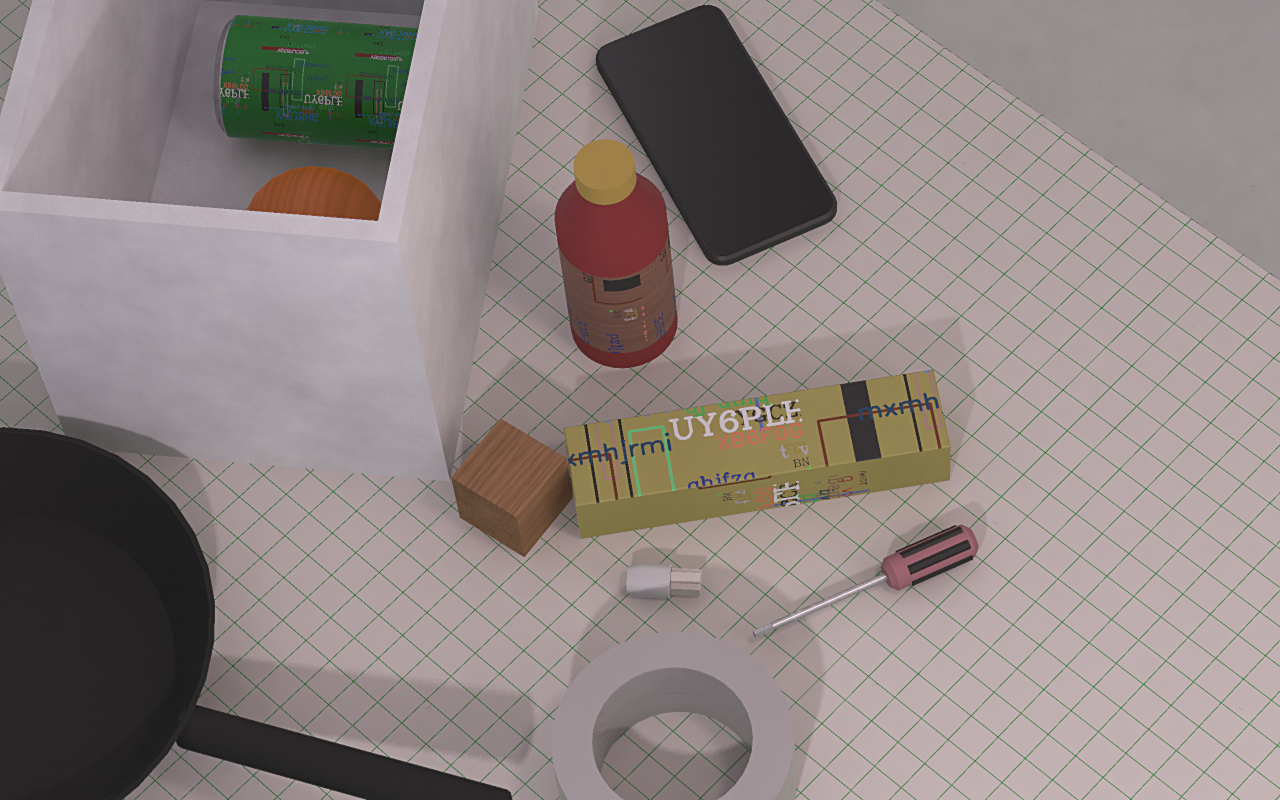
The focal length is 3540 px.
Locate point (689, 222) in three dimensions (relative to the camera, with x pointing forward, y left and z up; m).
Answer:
(1.866, -0.026, 0.094)

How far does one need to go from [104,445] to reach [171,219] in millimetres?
227

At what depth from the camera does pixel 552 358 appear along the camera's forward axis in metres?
1.84

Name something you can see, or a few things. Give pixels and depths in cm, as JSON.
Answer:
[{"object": "can", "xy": [312, 81], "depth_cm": 185.9}, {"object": "phone", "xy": [716, 135], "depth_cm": 189.2}]

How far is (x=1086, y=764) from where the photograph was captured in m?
1.70

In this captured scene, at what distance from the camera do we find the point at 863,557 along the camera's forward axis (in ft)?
5.79

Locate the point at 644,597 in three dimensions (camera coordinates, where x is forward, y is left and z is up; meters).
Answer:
(1.760, -0.002, -0.098)

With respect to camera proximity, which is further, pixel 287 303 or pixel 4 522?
pixel 4 522

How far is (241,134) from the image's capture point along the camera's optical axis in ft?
6.19

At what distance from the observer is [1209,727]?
1.70 m

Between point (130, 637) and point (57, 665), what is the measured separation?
0.126 feet

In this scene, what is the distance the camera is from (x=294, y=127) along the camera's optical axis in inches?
73.77

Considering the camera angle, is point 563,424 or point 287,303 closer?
point 287,303

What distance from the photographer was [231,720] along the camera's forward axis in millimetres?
1686

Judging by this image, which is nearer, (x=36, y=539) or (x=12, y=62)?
(x=36, y=539)

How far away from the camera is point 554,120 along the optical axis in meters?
1.91

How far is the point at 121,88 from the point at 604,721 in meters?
0.42

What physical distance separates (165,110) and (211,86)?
0.04 metres
